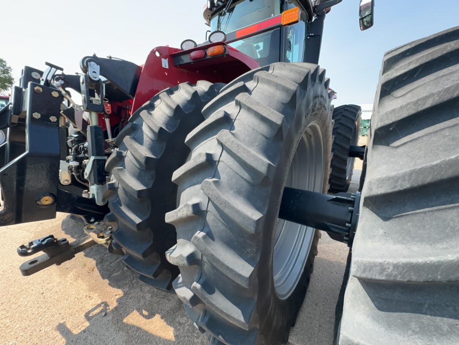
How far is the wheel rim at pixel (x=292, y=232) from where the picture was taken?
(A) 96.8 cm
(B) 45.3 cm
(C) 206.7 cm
C
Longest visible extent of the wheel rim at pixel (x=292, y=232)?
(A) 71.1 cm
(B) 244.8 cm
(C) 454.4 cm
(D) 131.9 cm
D
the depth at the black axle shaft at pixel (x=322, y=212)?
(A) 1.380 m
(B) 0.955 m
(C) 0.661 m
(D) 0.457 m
A
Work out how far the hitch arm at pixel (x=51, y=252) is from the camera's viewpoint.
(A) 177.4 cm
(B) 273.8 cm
A
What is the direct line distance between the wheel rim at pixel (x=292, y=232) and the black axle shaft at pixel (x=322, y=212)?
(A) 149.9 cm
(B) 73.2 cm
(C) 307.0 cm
B
